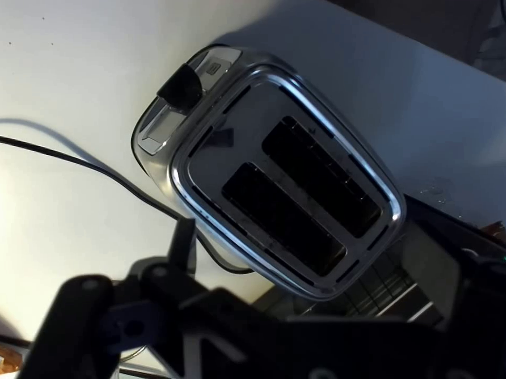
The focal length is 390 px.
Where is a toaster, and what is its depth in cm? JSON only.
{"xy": [254, 156], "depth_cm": 32.0}
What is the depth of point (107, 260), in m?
0.489
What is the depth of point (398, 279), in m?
0.440
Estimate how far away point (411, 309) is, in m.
0.381
